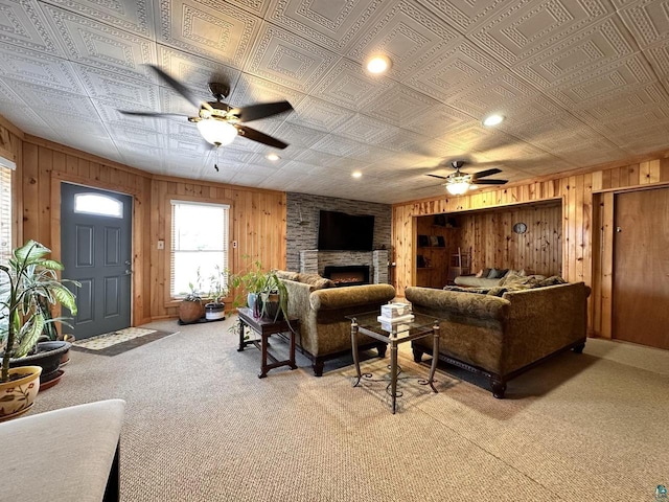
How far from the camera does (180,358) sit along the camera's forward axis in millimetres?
3318

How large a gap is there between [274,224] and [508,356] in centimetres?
487

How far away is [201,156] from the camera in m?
3.98

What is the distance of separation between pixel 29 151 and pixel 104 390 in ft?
9.83

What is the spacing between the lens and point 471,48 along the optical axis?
1.78 metres

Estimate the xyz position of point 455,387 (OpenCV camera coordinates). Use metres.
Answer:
(1.10, 1.25, 2.61)

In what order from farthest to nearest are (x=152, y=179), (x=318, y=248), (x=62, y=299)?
(x=318, y=248) > (x=152, y=179) > (x=62, y=299)

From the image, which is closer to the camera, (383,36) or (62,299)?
(383,36)

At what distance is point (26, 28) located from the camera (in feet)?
5.46

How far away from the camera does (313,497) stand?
56.8 inches

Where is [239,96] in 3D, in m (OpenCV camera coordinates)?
(-0.79, -1.28, 2.37)

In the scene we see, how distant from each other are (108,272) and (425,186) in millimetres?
5549

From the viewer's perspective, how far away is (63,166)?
368 centimetres

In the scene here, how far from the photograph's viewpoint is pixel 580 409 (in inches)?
88.7

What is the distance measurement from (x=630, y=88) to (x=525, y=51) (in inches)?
44.2

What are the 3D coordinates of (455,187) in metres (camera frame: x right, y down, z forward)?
(1.73, -0.91, 4.08)

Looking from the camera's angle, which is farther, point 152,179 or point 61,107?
point 152,179

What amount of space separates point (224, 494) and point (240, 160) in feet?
12.4

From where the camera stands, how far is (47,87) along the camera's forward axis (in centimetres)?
230

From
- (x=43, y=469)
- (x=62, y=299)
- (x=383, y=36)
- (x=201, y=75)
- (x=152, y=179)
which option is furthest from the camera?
(x=152, y=179)

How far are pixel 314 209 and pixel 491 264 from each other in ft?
16.6

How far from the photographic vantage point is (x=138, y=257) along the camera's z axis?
15.5 feet
